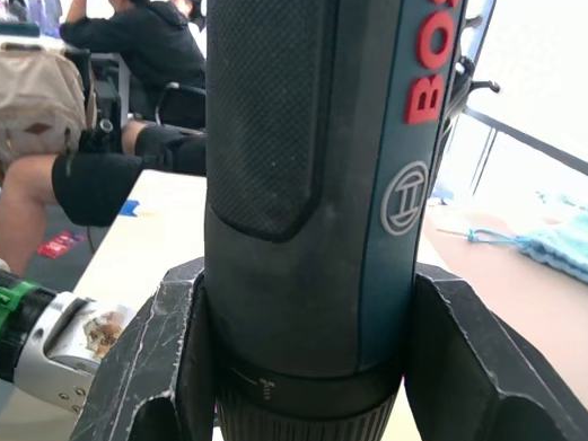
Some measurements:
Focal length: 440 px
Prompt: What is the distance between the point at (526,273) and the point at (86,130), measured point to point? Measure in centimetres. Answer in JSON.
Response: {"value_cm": 114.2}

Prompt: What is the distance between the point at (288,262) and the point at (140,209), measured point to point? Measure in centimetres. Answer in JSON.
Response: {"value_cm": 48.9}

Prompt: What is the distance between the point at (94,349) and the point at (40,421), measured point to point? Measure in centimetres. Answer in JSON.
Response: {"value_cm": 7.9}

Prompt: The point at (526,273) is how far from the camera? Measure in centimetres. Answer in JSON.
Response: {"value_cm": 55.3}

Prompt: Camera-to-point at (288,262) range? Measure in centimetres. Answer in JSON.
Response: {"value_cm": 6.3}

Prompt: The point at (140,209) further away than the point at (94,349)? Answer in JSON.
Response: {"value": true}

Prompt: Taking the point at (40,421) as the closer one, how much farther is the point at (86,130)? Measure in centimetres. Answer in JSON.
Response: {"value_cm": 95.9}

